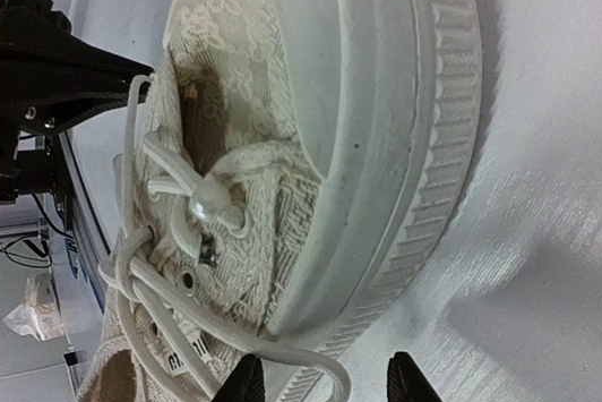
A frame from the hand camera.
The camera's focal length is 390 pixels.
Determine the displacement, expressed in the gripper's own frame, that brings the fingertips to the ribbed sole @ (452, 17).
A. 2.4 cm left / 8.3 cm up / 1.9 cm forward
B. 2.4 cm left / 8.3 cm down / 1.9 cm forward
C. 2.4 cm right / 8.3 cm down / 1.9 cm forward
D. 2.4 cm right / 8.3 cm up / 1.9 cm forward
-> D
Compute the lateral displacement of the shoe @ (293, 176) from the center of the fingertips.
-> 0.9 cm left
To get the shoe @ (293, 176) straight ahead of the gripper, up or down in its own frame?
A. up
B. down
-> A
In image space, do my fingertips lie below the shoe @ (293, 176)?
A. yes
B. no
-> A
